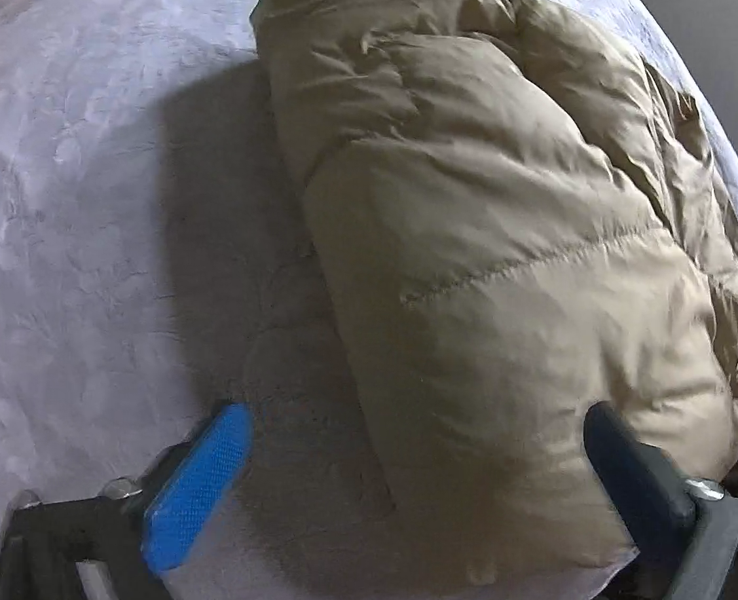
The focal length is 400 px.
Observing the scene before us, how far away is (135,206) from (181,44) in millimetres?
146

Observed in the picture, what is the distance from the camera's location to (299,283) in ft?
0.756

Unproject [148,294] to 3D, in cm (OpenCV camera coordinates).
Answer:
(-13.4, -0.2, 21.7)

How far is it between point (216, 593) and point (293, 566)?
2.11 inches

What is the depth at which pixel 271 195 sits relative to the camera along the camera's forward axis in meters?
0.241

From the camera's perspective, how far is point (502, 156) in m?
0.140

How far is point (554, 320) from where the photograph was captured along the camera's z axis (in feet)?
0.426

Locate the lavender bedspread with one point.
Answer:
[50,154]

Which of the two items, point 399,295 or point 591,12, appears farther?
point 591,12

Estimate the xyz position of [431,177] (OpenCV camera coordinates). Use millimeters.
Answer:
(22, -45, 142)

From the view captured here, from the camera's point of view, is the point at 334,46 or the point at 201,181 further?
the point at 201,181

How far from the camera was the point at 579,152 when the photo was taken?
14.1cm

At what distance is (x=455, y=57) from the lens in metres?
0.149

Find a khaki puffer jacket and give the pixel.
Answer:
(489, 206)

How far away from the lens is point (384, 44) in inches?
6.34

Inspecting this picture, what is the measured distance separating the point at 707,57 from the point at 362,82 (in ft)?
2.777

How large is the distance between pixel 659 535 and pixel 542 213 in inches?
4.55

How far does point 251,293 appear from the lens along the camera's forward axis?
0.225m

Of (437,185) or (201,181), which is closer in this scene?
(437,185)
